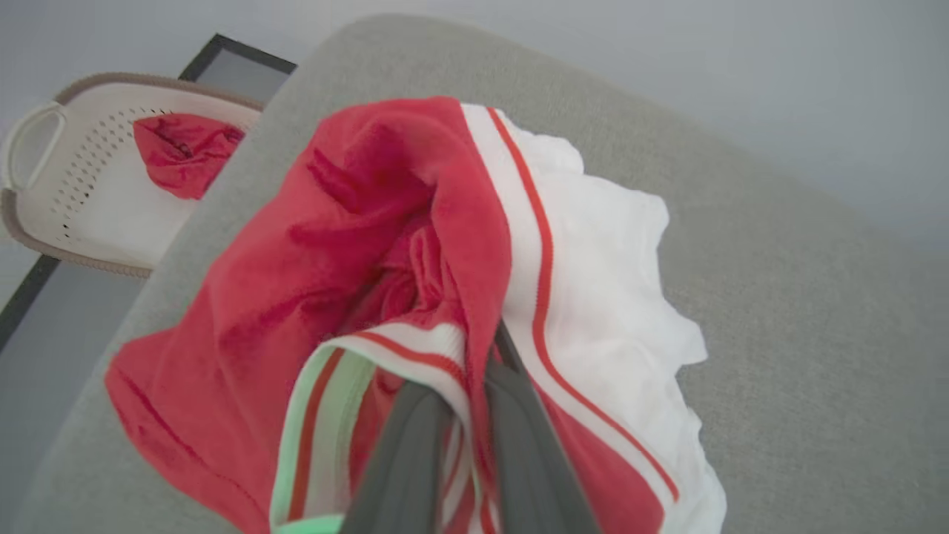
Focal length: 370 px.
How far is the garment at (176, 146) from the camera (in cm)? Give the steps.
Physical span ≈ 9.2 cm
Opposite edges: (152, 181), (198, 116)
Span in pixels = √((198 − 152)² + (181 − 116)²) = 80 px
Depth = focal length × physical span ÷ span in pixels = 370 × 9.2 ÷ 80 = 42.5 cm
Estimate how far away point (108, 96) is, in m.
0.421
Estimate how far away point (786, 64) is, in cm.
32.4
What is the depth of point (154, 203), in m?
0.455
